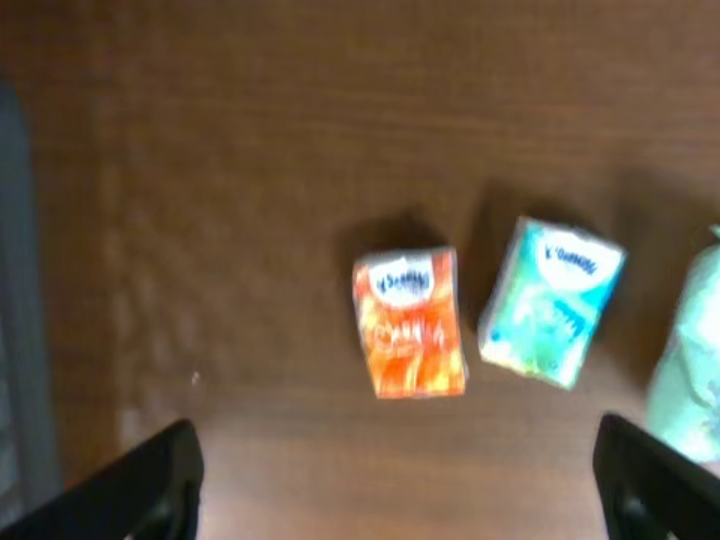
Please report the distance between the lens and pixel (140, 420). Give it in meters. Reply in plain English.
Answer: Pixel (140, 420) lies at roughly 0.324 meters from the camera.
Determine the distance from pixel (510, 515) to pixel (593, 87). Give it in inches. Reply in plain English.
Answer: The real-world distance between pixel (510, 515) and pixel (593, 87) is approximately 9.9 inches.
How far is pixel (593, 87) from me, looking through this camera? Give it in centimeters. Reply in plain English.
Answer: The depth of pixel (593, 87) is 24.0 centimeters.
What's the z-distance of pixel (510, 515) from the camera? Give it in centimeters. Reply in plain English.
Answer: Pixel (510, 515) lies at roughly 29.0 centimeters from the camera.
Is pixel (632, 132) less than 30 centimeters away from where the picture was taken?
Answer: yep
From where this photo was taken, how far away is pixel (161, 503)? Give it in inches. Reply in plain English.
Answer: Pixel (161, 503) sits 3.3 inches from the camera.
